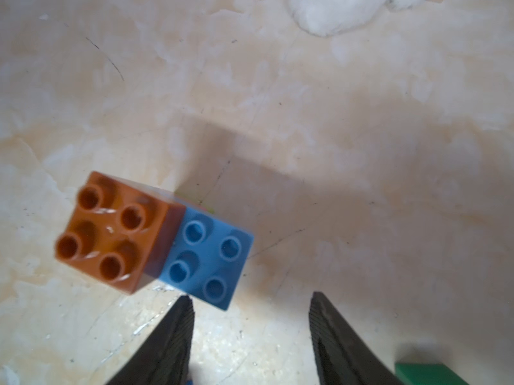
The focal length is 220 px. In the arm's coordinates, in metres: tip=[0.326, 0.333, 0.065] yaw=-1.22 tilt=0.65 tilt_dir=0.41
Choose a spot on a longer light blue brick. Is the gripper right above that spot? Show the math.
Longer light blue brick: at (208, 262)
Going straight down, the gripper lands at: (252, 284)
Gap right in the picture ≈ -0.017 m
Gap up in the picture ≈ 0.021 m
Picture right, in the arm's axes = (cos(yaw), sin(yaw)) = (cos(-1.22), sin(-1.22)) = (0.344, -0.939)
Picture up, in the arm's axes = (-sin(yaw), cos(yaw)) = (0.939, 0.344)
Move = gap right × picture right + gap up × picture up = -0.017 × (0.344, -0.939) + 0.021 × (0.939, 0.344) = (0.014, 0.023) m
Goal = tip + move = (0.326, 0.333) + (0.014, 0.023) = (0.340, 0.356) m
Length of the move = √(0.014² + 0.023²) = 0.027 m
Lined up (within 0.02 m)? 0.027 ≥ 0.02, so no
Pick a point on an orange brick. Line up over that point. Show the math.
Orange brick: at (112, 230)
Going straight down, the gripper lands at: (252, 284)
Gap right in the picture ≈ -0.046 m
Gap up in the picture ≈ 0.033 m
Picture right, in the arm's axes = (cos(yaw), sin(yaw)) = (cos(-1.22), sin(-1.22)) = (0.344, -0.939)
Picture up, in the arm's axes = (-sin(yaw), cos(yaw)) = (0.939, 0.344)
Move = gap right × picture right + gap up × picture up = -0.046 × (0.344, -0.939) + 0.033 × (0.939, 0.344) = (0.015, 0.055) m
Goal = tip + move = (0.326, 0.333) + (0.015, 0.055) = (0.341, 0.388) m
Length of the move = √(0.015² + 0.055²) = 0.057 m
Already lined up (within 0.02 m)? 0.057 ≥ 0.02, so no
